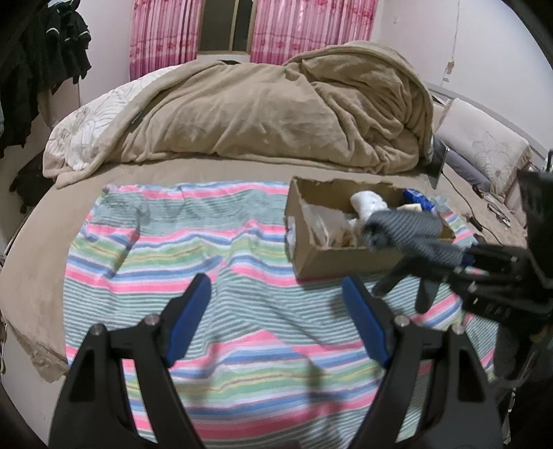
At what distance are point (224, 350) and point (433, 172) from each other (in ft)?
2.91

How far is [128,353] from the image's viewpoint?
5.5cm

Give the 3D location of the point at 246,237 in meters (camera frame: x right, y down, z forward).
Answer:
(-0.036, 0.018, 0.264)

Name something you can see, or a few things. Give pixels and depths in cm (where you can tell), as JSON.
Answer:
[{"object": "pillow", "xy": [484, 148]}, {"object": "striped cloth", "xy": [207, 241], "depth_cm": 26.5}, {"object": "socks", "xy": [404, 225], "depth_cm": 14.0}, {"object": "box", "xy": [341, 262], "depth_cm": 21.9}, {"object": "rumpled tan blanket", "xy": [276, 114], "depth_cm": 44.9}]

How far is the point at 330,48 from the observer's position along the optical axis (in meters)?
0.44

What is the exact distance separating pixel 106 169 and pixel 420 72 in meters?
2.61

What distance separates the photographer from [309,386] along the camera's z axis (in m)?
0.14

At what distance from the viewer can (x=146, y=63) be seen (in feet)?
5.59

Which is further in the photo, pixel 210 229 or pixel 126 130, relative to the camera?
pixel 126 130

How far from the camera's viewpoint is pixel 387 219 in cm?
14.5

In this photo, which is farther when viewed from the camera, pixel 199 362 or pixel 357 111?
pixel 357 111

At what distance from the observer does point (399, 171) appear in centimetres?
60.8

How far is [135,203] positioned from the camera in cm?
26.0

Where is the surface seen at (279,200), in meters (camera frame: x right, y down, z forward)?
(0.007, -0.037, 0.340)

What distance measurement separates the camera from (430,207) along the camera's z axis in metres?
0.26

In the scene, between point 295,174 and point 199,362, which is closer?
point 199,362

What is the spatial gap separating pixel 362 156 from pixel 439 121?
1360 mm

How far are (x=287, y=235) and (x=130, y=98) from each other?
0.56 meters
